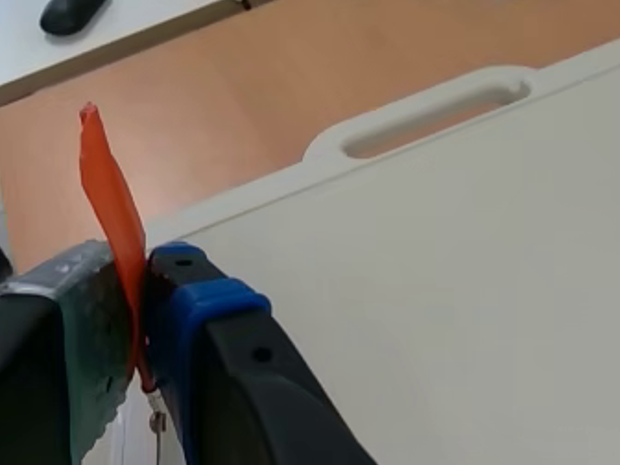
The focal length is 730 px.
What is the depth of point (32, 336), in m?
0.093
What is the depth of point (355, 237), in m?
0.337
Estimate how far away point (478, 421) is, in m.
0.275
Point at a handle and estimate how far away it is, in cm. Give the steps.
Pixel: (504, 83)
Opposite edges: (307, 160), (534, 70)
Apparent size = √((534 − 307)² + (160 − 70)²) = 244 px
Actual size ≈ 13.2 cm
Distance from the camera = focal length × actual size ÷ apparent size = 730 × 13.2 ÷ 244 = 39.5 cm
